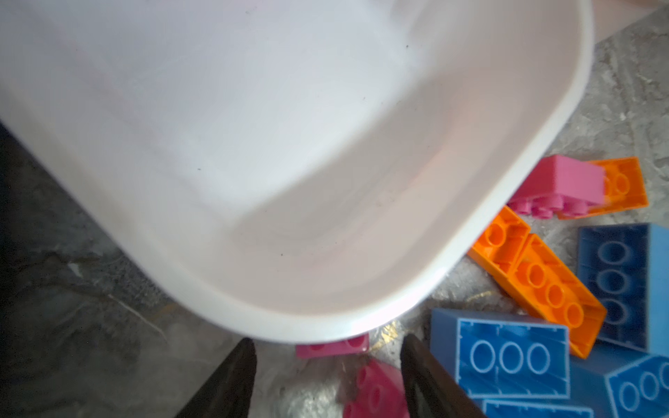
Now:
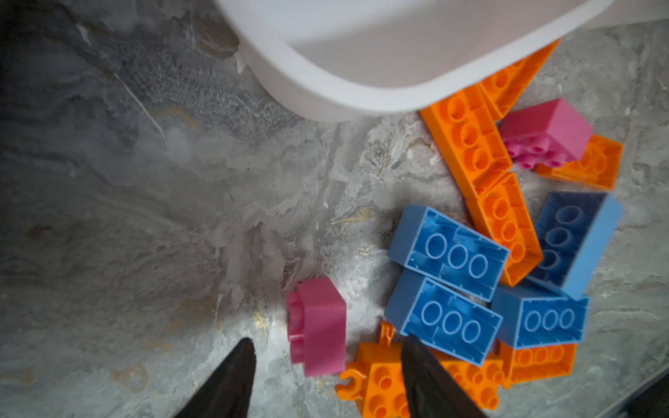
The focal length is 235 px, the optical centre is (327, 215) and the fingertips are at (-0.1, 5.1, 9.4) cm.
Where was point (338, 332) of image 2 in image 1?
out of view
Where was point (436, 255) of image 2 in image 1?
[486, 367]
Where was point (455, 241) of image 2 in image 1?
[502, 341]
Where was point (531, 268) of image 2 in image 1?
[598, 327]
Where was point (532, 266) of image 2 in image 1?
[598, 324]
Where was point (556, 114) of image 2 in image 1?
[559, 174]
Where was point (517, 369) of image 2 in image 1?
out of view
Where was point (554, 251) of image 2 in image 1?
[615, 299]
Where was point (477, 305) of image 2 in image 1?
[556, 407]
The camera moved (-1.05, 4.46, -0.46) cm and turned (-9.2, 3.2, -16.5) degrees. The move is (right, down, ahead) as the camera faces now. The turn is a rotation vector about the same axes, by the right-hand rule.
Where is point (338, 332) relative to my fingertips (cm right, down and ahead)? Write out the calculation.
In image 1: out of view, so can't triangulate
Estimated depth ≈ 10.8 cm
Right of the camera ≈ 0.5 cm
Down from the camera ≈ 5.0 cm
From the fingertips = (right, down, depth) - fingertips = (0.5, 5.0, 10.8) - (-0.1, 5.1, 9.4) = (0.6, -0.1, 1.4) cm
Between the fingers? maybe
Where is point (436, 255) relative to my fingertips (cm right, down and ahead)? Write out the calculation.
In image 1: (486, 367)
Lens distortion: small
With the camera's turn undone = (486, 367) rotated by (9.2, -3.2, 16.5) degrees = (416, 346)
Disparity in y = 346 - 255 = 91 px
Pixels from centre = 346 - 215 = 131 px
Depth = (focal length * move down - pixels from centre * move ahead) / disparity = (235 * 4.46 - 131 * (-0.46)) / 91 = (1048.1 - (-60.26)) / 91 = 1108.36 / 91 = 12.2 cm
Right of the camera = (x - centre x) * depth / focal length = (436 - 327) * 12.2 / 235 = 5.7 cm
Down from the camera = (y - centre y) * depth / focal length = (255 - 215) * 12.2 / 235 = 2.1 cm
From the fingertips = (right, down, depth) - fingertips = (5.7, 2.1, 12.2) - (-0.1, 5.1, 9.4) = (5.8, -3.0, 2.8) cm
Between the fingers? no
